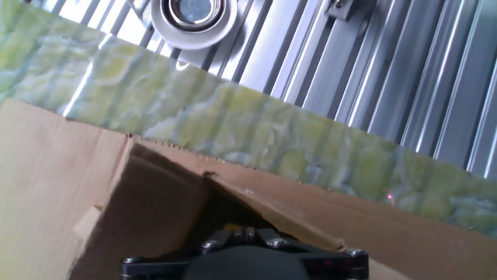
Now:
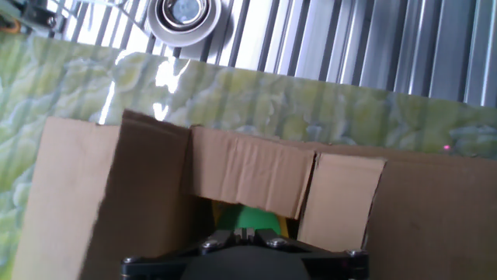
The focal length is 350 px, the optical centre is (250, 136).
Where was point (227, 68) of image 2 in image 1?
[231, 83]
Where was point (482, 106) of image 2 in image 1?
[485, 178]
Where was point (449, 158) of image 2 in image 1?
[446, 226]
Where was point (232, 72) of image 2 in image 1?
[235, 89]
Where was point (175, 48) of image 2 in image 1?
[174, 48]
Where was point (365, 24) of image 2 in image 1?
[383, 67]
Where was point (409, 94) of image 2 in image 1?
[416, 151]
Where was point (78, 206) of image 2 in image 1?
[29, 211]
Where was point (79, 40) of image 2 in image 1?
[62, 14]
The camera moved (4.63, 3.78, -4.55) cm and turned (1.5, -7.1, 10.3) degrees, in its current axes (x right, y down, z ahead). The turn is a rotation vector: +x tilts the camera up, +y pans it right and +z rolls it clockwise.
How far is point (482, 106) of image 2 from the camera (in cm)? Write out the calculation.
Same point in image 1: (485, 178)
Lens distortion: small
With the camera's turn undone = (485, 178) rotated by (-1.5, 7.1, -10.3) degrees = (560, 141)
Parallax in x = 560 - 482 = 78 px
Pixels from centre = 560 - 250 = 310 px
Depth = (focal length * move right - pixels from centre * move ahead) / parallax = (350 * 4.63 - 310 * (-4.55)) / 78 = (1620.5 - (-1410.5)) / 78 = 3031 / 78 = 38.9 cm
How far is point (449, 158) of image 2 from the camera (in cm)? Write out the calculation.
Same point in image 1: (446, 226)
Lens distortion: small
With the camera's turn undone = (446, 226) rotated by (-1.5, 7.1, -10.3) degrees = (524, 200)
Parallax in x = 524 - 449 = 75 px
Pixels from centre = 524 - 250 = 274 px
Depth = (focal length * move right - pixels from centre * move ahead) / parallax = (350 * 4.63 - 274 * (-4.55)) / 75 = (1620.5 - (-1246.7)) / 75 = 2867.2 / 75 = 38.2 cm
